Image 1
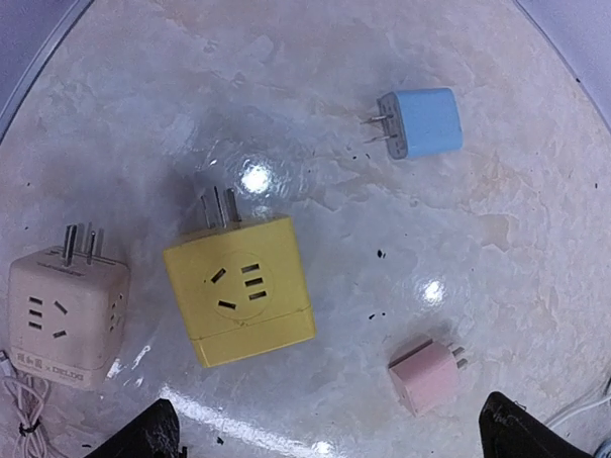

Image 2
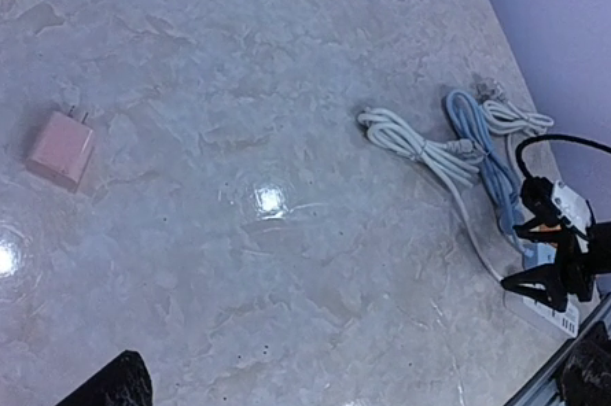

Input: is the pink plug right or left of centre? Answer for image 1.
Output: right
